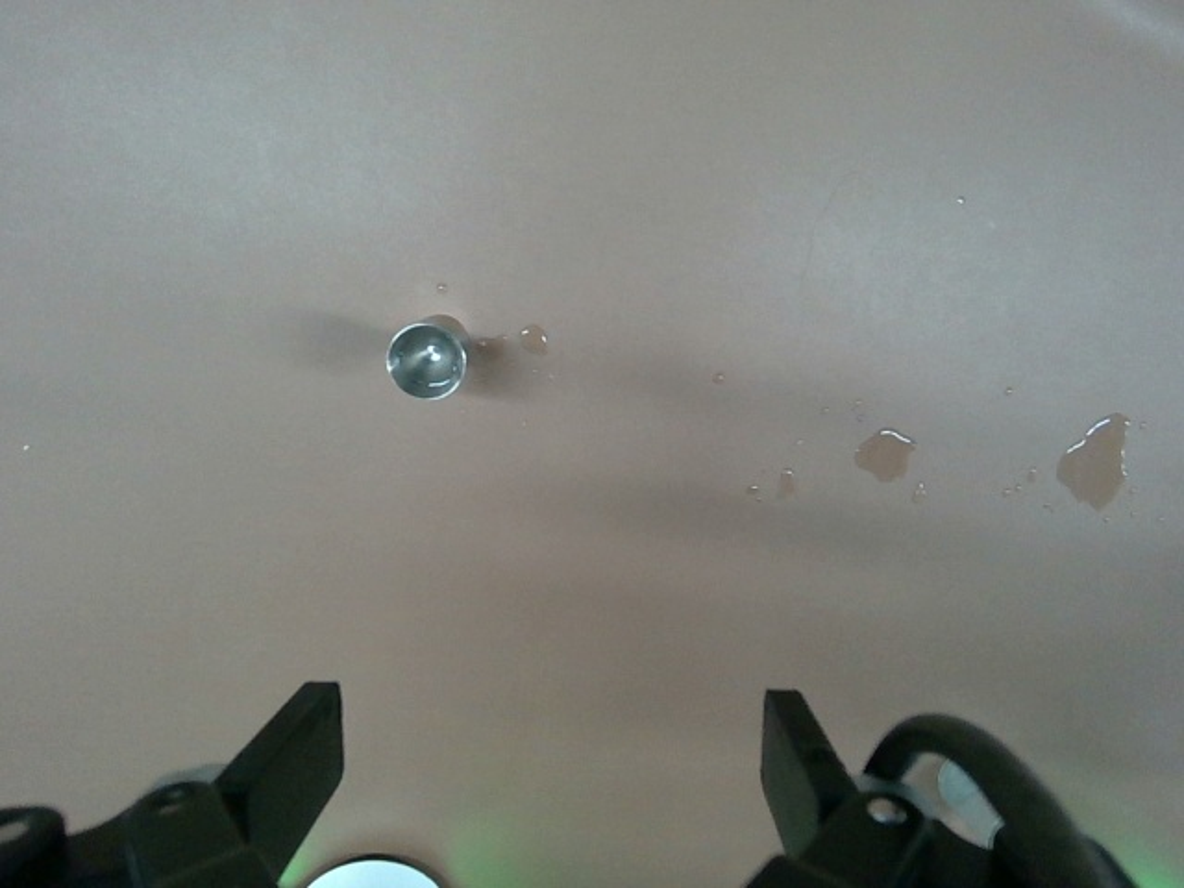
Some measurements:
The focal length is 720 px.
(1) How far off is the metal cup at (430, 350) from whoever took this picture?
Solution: Approximately 45.0 centimetres.
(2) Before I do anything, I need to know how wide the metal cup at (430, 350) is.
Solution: Approximately 4.9 centimetres.
